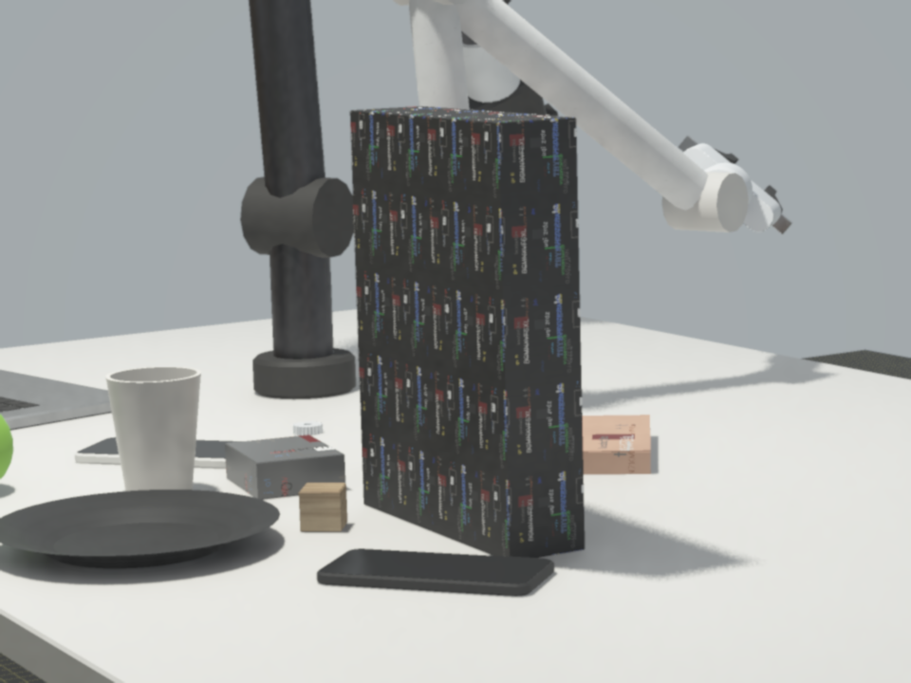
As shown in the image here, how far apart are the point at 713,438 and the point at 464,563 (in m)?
0.48

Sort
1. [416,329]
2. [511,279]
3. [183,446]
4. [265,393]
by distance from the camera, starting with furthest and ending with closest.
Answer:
1. [265,393]
2. [183,446]
3. [416,329]
4. [511,279]

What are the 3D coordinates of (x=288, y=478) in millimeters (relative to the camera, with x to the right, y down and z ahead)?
(-126, 103, 1791)

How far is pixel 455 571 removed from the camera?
1.52 meters

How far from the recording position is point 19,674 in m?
4.52

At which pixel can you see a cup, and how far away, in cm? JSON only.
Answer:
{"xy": [156, 425], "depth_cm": 177.6}

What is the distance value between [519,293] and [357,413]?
596mm

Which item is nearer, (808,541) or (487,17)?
(808,541)

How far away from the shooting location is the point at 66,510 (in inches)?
67.12

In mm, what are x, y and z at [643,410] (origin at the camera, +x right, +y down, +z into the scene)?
(166, 61, 2102)

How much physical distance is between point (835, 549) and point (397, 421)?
0.33 metres

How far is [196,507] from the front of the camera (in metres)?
1.71

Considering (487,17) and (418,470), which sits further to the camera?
(487,17)

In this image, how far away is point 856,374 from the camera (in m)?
2.25

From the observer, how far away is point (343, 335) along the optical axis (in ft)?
8.49

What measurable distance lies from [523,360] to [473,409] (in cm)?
5.9

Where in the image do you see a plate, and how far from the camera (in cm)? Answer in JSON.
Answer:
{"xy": [136, 526], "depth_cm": 169.1}

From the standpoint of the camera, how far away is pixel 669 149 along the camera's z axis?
83.44 inches

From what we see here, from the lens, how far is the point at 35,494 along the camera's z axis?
1826 mm
